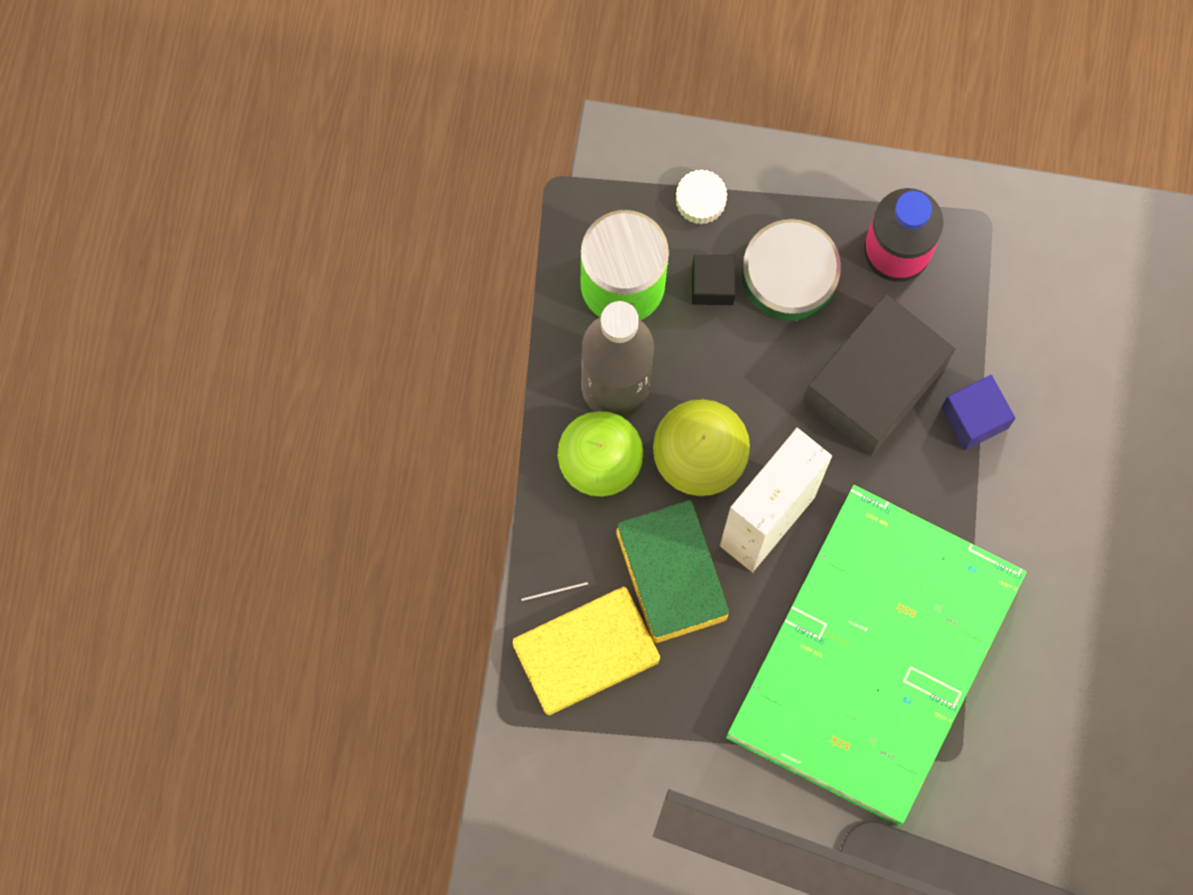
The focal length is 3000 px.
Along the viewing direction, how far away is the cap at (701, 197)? From the lens, the cap at (701, 197) is about 265 cm away.
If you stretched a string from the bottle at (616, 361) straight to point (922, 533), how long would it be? Between the bottle at (616, 361) and point (922, 533), the distance is 32 cm.
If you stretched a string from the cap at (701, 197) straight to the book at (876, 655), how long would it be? A straight line from the cap at (701, 197) to the book at (876, 655) would be 43 cm long.
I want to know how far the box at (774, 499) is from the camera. The z-distance from the camera to the box at (774, 499) is 243 cm.
